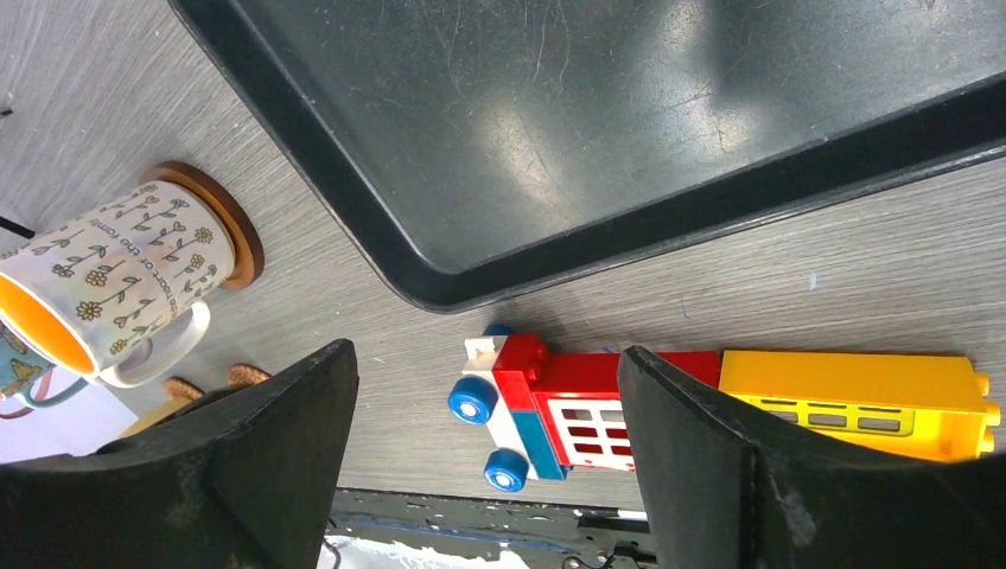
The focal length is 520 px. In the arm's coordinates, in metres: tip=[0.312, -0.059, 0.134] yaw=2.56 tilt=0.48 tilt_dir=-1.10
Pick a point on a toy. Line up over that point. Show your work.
Toy: pixel (899, 403)
Spot straight below the gripper: (599, 183)
Gap right in the picture: about 0.140 m
Gap up in the picture: about -0.059 m
Picture right, in the arm's axes = (cos(yaw), sin(yaw)) = (cos(2.56), sin(2.56)) = (-0.836, 0.549)
Picture up, in the arm's axes = (-sin(yaw), cos(yaw)) = (-0.549, -0.836)
Move = gap right * picture right + gap up * picture up = 0.140 * (-0.836, 0.549) + (-0.059) * (-0.549, -0.836) = (-0.085, 0.126) m
New position = tip + move = (0.312, -0.059) + (-0.085, 0.126) = (0.227, 0.067) m
Length of the move = sqrt((-0.085)^2 + 0.126^2) = 0.152 m
Lined up to begin with (within 0.02 m)? 0.152 >= 0.02, so no
